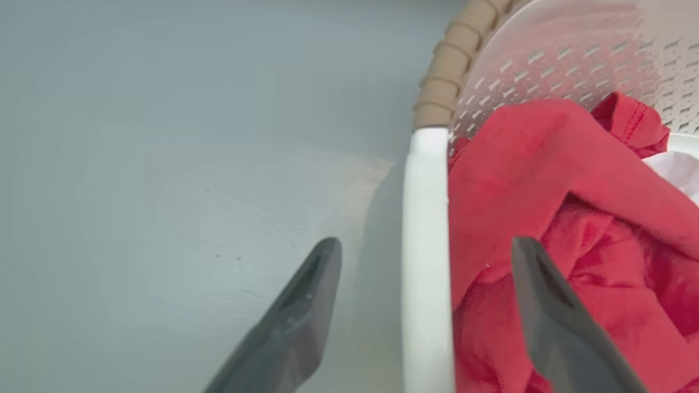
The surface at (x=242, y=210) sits 10.0 inches from the camera.
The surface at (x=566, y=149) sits 5.0 inches from the camera.
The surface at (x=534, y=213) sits 4.7 inches from the camera.
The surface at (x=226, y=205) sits 10.0 inches from the camera.
